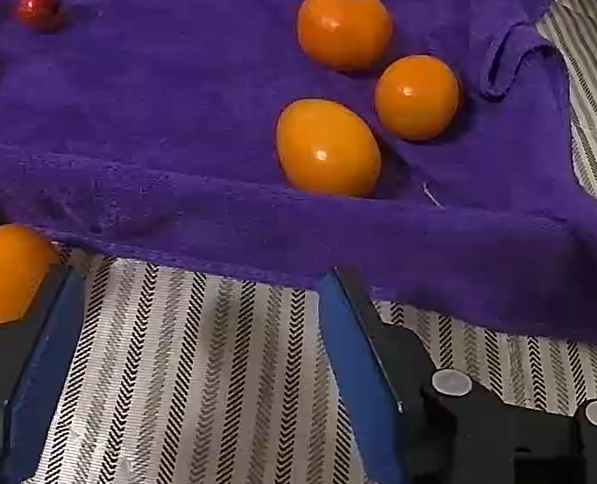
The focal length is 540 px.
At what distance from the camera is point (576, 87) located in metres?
0.237

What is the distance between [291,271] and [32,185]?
84mm

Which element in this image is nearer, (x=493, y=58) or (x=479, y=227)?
(x=479, y=227)

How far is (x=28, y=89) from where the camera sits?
7.99 inches

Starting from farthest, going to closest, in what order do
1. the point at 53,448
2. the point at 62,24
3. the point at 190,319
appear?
1. the point at 62,24
2. the point at 190,319
3. the point at 53,448

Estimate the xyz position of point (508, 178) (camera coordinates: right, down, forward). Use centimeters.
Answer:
(7.3, -1.9, 17.6)

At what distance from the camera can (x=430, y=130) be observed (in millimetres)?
190

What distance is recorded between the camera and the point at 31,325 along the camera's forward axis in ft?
0.288

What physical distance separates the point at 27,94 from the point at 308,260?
139mm

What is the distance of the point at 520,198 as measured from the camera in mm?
166

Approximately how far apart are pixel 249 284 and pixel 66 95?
0.366 ft

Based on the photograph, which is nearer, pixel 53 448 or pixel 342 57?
pixel 53 448

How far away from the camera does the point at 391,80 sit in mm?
188

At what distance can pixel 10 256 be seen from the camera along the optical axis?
140 mm

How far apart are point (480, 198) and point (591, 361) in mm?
71

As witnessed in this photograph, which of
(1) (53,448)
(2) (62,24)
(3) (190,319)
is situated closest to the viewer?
(1) (53,448)

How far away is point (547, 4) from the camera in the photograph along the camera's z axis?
0.843 feet

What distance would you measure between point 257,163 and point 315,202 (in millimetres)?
51

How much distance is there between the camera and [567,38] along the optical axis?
25.9 centimetres

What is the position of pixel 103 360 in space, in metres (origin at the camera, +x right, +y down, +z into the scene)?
(-0.057, 0.038, 0.155)

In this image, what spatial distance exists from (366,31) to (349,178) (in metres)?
0.073

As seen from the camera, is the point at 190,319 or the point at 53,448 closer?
the point at 53,448

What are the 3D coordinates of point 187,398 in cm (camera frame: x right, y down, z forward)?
(-3.1, 4.6, 15.1)
